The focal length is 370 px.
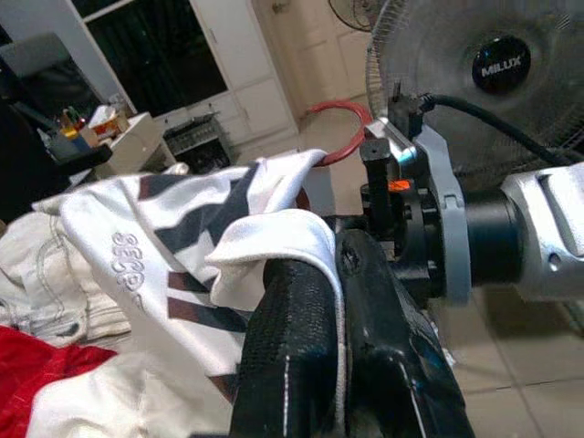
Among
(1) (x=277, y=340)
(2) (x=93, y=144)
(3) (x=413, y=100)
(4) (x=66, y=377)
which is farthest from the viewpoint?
(2) (x=93, y=144)

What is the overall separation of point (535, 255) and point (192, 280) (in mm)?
187

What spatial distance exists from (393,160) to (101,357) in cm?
42.0

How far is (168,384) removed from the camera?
0.328m

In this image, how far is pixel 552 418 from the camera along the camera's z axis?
2.764ft

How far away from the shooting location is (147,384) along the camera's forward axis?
13.55 inches

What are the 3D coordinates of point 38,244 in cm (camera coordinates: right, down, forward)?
(-37.3, 3.2, 54.0)

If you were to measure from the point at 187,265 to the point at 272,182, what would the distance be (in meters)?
0.075

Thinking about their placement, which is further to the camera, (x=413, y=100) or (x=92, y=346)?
(x=92, y=346)

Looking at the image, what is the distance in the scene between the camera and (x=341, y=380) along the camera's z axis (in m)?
0.063

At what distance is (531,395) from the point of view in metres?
0.882

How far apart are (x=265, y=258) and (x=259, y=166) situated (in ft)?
0.522

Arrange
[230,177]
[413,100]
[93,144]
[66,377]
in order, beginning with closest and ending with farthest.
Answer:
[413,100] → [230,177] → [66,377] → [93,144]

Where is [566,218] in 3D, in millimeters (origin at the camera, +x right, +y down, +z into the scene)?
(117, -2, 156)

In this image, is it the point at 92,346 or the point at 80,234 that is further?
the point at 92,346

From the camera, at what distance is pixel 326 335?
2.44 inches

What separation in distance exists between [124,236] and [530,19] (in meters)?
0.528

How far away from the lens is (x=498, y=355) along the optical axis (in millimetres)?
967

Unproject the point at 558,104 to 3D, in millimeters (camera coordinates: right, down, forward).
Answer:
(360, -160, 493)

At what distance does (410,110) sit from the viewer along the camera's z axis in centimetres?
18.5

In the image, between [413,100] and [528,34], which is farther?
[528,34]

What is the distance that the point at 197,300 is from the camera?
0.226 meters

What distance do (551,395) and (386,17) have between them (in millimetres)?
923
